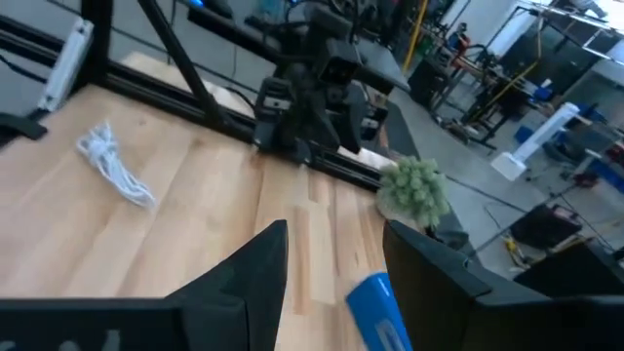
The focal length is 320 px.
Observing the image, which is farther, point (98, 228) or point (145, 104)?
point (145, 104)

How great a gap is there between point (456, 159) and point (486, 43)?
2.14m

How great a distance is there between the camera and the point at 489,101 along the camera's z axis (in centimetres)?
390.8

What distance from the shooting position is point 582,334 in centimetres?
3.8

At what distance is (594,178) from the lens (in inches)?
164.79

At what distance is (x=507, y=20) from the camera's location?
430.4 cm

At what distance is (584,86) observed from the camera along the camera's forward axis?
4.47 metres

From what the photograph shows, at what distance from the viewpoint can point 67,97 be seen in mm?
501

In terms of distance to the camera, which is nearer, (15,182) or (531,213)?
(15,182)

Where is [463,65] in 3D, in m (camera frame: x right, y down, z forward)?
(2.075, -1.503, 4.221)

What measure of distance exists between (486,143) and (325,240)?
4.46 m

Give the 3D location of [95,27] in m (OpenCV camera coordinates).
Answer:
(-0.337, -0.235, 0.492)

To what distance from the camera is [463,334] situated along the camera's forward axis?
0.06 meters

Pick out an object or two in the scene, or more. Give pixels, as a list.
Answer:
- white cable (116,171)

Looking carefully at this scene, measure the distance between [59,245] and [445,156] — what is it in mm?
3591

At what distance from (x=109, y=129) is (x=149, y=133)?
6.6cm

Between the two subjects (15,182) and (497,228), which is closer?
(15,182)

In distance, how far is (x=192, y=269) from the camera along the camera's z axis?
0.39m
